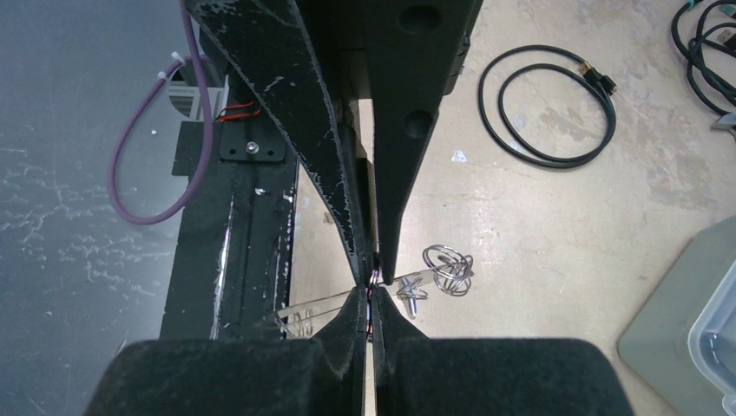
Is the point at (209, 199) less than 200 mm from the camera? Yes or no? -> no
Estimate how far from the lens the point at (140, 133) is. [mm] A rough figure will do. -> 402 mm
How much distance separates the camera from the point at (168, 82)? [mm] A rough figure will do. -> 424 mm
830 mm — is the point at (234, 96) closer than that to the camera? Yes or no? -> yes
